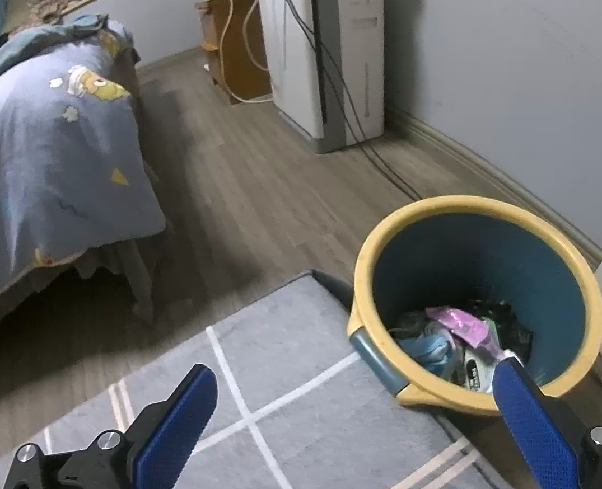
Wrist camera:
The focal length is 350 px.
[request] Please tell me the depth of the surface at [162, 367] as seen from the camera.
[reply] Roughly 12.5 inches.
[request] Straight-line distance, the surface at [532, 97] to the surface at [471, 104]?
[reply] Roughly 7.5 inches.
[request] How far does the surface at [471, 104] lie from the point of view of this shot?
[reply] Roughly 28.1 inches.
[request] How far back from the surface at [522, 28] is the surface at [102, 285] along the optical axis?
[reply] Roughly 10.9 inches.
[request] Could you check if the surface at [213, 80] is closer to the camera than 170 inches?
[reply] Yes.
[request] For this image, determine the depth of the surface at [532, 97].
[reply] Roughly 21.1 inches.
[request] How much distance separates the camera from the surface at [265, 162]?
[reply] Roughly 39.9 inches.
